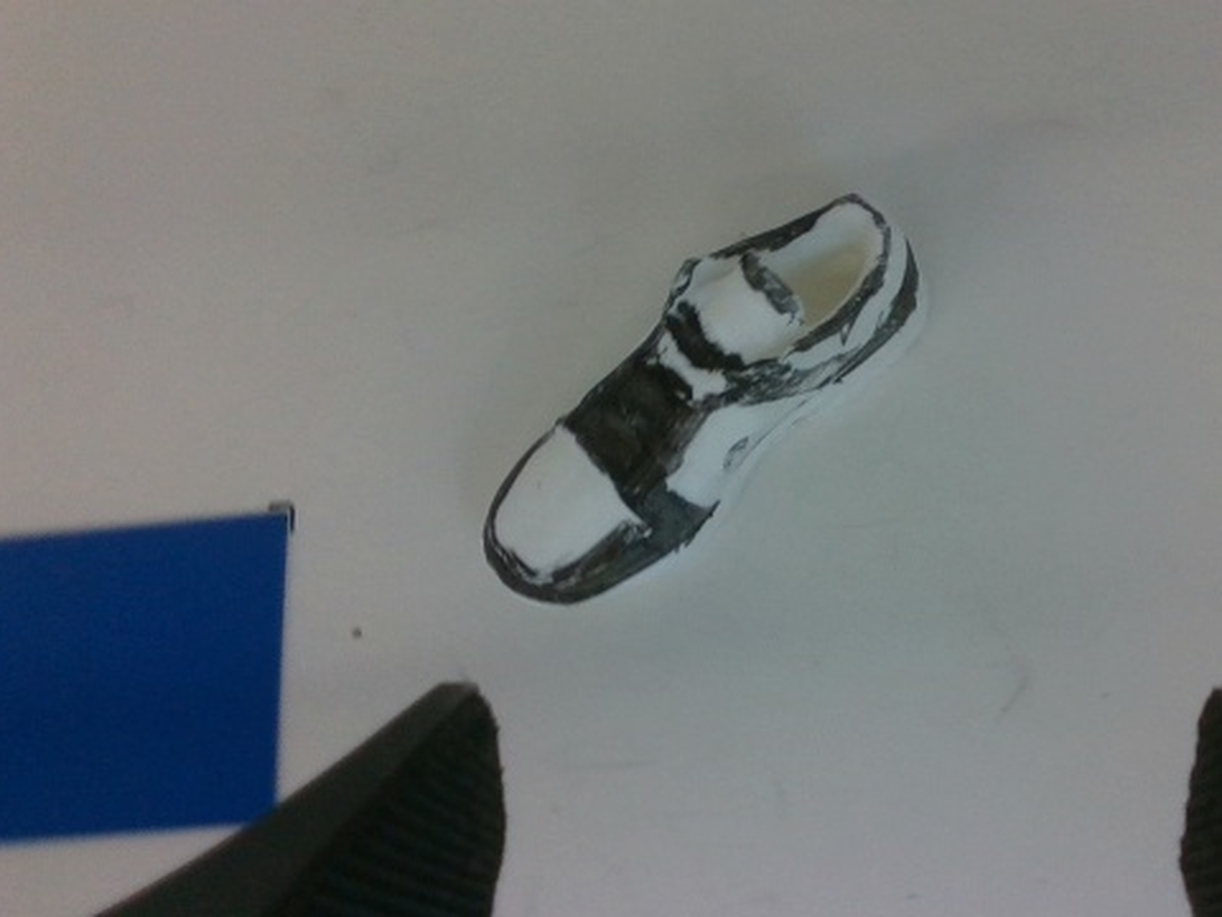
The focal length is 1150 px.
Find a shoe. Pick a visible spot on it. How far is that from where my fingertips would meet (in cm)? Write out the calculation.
Where the fingertips would meet: pixel (835, 775), depth: about 11.9 cm
Shoe: pixel (706, 396), depth: about 32.5 cm
Ahead = object depth - fingertip depth = 32.5 - 11.9 = 20.6 cm
Right of the fingertips: about -2.4 cm
Down from the fingertips: about -5.2 cm
Straight-line distance = sqrt(ahead^2 + right^2 + down^2) = sqrt(20.6^2 + (-2.4)^2 + (-5.2)^2) = 21.4 cm
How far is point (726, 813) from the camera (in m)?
0.345
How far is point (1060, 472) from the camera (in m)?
0.364
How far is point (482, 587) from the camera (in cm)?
37.7
